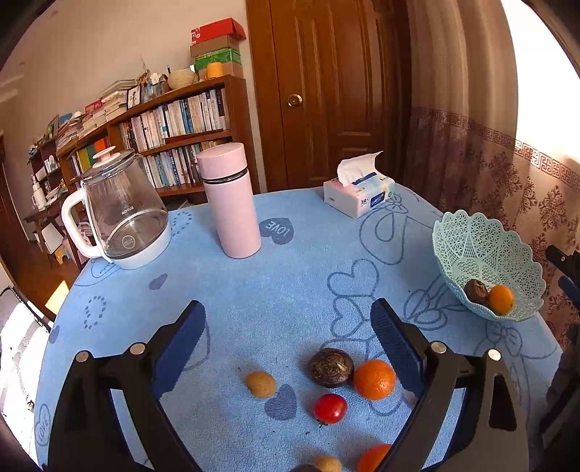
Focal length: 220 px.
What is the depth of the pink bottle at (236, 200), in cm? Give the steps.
Physical size ≈ 6.1 cm
Opposite edges: (210, 206), (253, 197)
Size in pixels = √((253 − 210)² + (206 − 197)²) = 44 px
Depth = focal length × physical size / size in pixels = 220 × 6.1 / 44 = 30.5 cm
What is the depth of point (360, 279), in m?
0.280
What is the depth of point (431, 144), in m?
0.715
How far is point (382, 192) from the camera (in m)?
0.408
